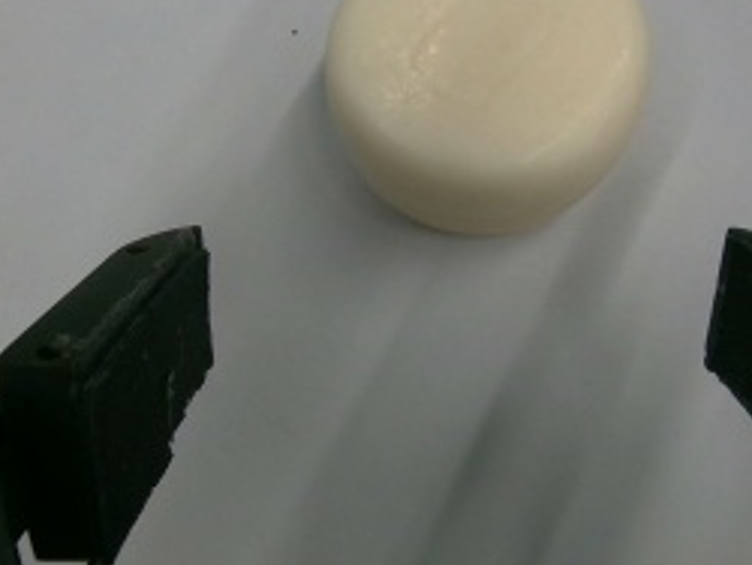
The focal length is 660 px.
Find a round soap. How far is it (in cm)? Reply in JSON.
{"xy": [485, 64], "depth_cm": 12.3}
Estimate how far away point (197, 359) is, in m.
0.090
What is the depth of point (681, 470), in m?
0.136
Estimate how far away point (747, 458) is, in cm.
13.5
